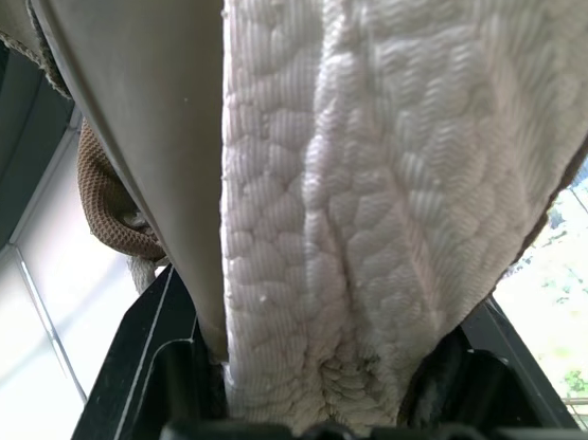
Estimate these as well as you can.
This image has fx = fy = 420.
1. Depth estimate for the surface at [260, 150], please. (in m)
0.064
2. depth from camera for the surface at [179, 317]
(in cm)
6.5
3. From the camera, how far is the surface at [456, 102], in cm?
6.2
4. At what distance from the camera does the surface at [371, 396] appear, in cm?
7.0
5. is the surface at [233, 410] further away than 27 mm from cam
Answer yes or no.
yes
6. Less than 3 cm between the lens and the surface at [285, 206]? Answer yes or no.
no
